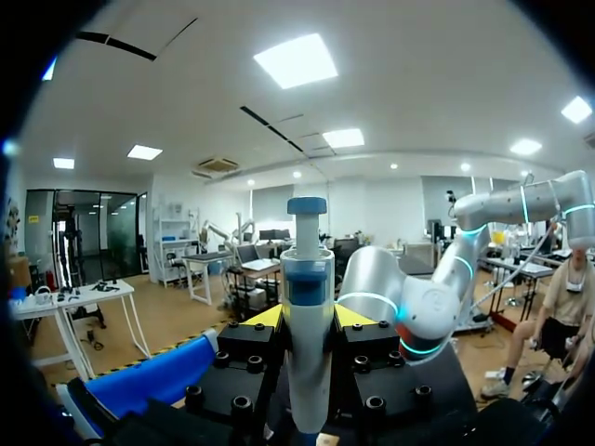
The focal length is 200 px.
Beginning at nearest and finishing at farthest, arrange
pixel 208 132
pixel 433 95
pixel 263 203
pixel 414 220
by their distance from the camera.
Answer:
pixel 433 95, pixel 208 132, pixel 414 220, pixel 263 203

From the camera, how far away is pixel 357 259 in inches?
13.06

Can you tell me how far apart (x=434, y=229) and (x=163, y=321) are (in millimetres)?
5754

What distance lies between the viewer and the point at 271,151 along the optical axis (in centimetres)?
349.1

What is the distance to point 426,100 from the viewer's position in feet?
5.329

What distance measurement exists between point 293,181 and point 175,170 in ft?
10.570

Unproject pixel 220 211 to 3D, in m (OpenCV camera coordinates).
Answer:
(-2.538, -0.619, 5.432)

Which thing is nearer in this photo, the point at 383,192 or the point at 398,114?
the point at 398,114

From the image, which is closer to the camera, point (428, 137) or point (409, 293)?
point (409, 293)

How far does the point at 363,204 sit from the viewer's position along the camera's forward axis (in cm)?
506.6

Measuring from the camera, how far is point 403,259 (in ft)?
7.343

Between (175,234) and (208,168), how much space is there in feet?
5.869

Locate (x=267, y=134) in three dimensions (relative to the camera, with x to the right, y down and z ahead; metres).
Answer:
(-0.611, -1.520, 2.749)

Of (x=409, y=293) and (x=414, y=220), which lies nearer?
(x=409, y=293)

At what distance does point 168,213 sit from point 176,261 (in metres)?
1.247

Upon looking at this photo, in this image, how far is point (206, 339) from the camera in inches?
9.58

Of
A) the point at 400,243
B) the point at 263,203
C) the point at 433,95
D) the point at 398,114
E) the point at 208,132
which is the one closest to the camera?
the point at 433,95

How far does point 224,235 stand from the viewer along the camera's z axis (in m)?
2.697

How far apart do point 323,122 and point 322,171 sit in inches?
83.50

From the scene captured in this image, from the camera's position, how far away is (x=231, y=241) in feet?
8.913

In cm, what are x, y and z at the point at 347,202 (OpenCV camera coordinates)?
(109.2, -81.5, 521.4)

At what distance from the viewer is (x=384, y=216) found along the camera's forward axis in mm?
4884

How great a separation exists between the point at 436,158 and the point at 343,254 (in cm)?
273.4
